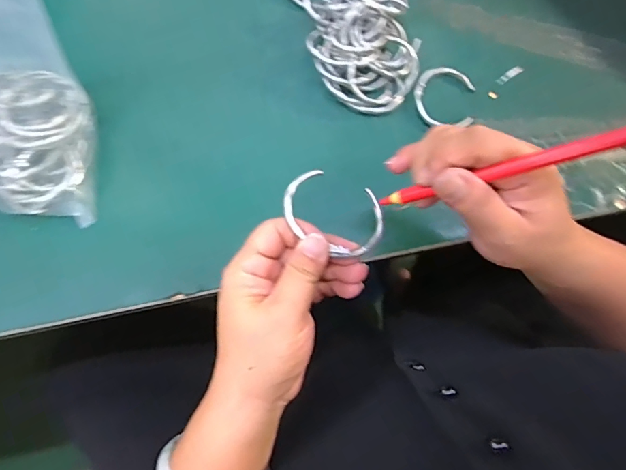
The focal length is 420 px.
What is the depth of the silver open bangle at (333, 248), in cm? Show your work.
Edges: (283, 214), (382, 214)
Physical size ≈ 6.5 cm
Apparent size = 382 - 283 = 99 px
Depth = focal length · physical size / apparent size = 420 · 6.5 / 99 = 27.6 cm
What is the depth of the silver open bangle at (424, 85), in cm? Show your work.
Edges: (412, 91), (475, 91)
Physical size ≈ 5.9 cm
Apparent size = 475 - 412 = 63 px
Depth = focal length · physical size / apparent size = 420 · 5.9 / 63 = 39.3 cm
